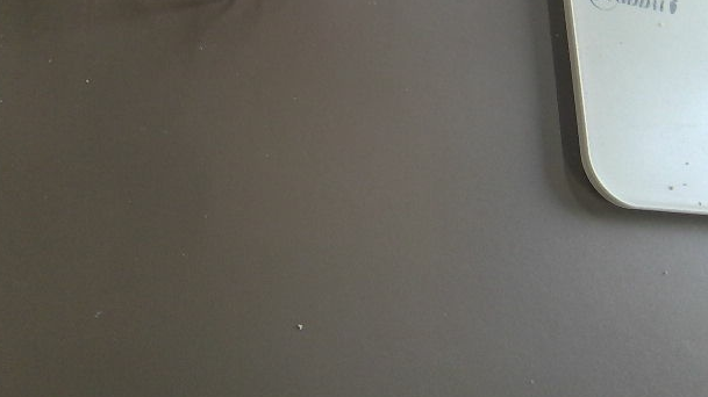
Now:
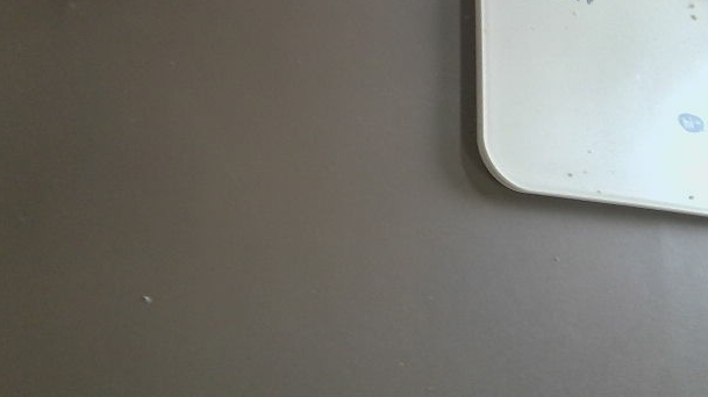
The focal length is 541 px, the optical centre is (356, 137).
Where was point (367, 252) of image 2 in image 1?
[487, 273]
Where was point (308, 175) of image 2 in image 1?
[426, 200]
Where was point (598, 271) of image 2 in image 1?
[704, 281]
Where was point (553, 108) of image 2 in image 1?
[649, 121]
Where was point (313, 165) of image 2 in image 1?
[429, 190]
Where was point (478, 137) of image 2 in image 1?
[582, 155]
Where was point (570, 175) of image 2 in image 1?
[670, 187]
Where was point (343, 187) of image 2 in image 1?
[459, 210]
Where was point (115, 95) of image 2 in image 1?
[245, 132]
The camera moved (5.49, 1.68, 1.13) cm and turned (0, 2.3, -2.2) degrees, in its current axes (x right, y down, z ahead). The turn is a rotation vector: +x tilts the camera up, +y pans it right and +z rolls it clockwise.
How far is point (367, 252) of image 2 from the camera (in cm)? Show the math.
Same point in image 1: (487, 273)
Lens distortion: small
Without the rotation = (487, 273) rotated by (0, -2.3, 2.2) degrees = (459, 276)
Disparity in x = 459 − 367 = 92 px
Pixels from centre = 459 − 356 = 103 px
Depth = (focal length × move right − pixels from centre × move ahead) / disparity = (541 × 5.49 − 103 × 1.13) / 92 = (2970.09 − 116.39) / 92 = 2853.7 / 92 = 31.0 cm
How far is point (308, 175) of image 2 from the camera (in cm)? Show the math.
Same point in image 1: (426, 200)
Lens distortion: small
Without the rotation = (426, 200) rotated by (0, -2.3, 2.2) degrees = (402, 202)
Disparity in x = 402 − 308 = 94 px
Pixels from centre = 402 − 356 = 46 px
Depth = (focal length × move right − pixels from centre × move ahead) / disparity = (541 × 5.49 − 46 × 1.13) / 94 = (2970.09 − 51.98) / 94 = 2918.11 / 94 = 31.0 cm
